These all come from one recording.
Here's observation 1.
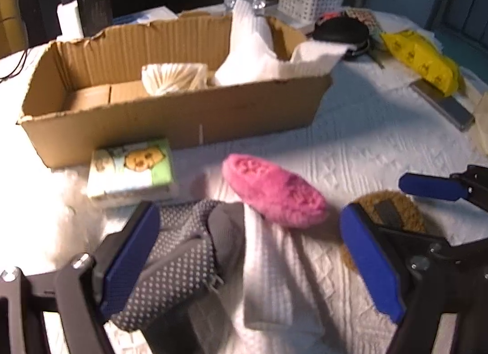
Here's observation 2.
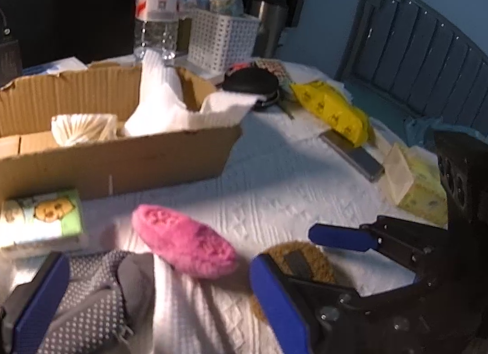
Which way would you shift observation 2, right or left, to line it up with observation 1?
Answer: right
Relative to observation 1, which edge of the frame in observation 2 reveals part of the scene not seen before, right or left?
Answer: right
